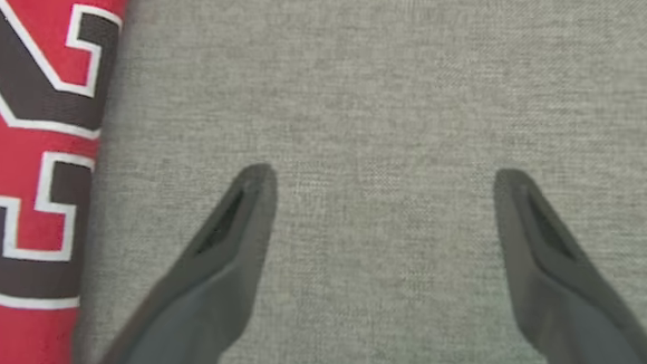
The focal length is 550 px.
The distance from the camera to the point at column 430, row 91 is 15 centimeters.
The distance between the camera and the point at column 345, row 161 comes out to 16 centimeters.
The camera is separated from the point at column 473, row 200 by 15 centimeters.
